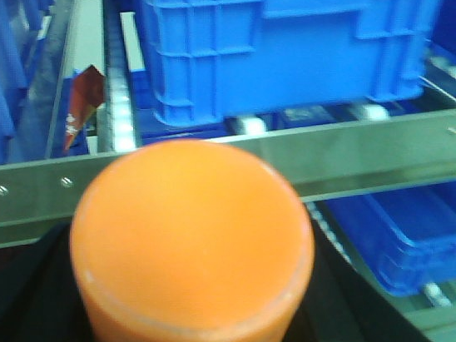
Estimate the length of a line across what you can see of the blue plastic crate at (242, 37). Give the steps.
Actual size ≈ 30.5 cm
Edge pixels: (141, 37), (426, 37)
Size in pixels = 426 - 141 = 285 px
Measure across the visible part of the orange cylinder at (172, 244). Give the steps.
Actual size ≈ 4.7 cm
Edge pixels: (71, 244), (313, 244)
Size in pixels = 313 - 71 = 242 px
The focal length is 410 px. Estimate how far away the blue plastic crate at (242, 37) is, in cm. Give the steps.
Distance from the camera = focal length · actual size / size in pixels = 410 · 30.5 / 285 = 43.9 cm
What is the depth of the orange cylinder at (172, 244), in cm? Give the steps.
Distance from the camera = focal length · actual size / size in pixels = 410 · 4.7 / 242 = 8.0 cm
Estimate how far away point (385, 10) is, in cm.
41.9
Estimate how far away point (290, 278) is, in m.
0.07
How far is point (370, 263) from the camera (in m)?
0.93
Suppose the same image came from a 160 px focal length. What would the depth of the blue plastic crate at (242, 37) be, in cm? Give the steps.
Distance from the camera = focal length · actual size / size in pixels = 160 · 30.5 / 285 = 17.1 cm
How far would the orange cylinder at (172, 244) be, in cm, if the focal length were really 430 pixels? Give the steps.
Distance from the camera = focal length · actual size / size in pixels = 430 · 4.7 / 242 = 8.4 cm
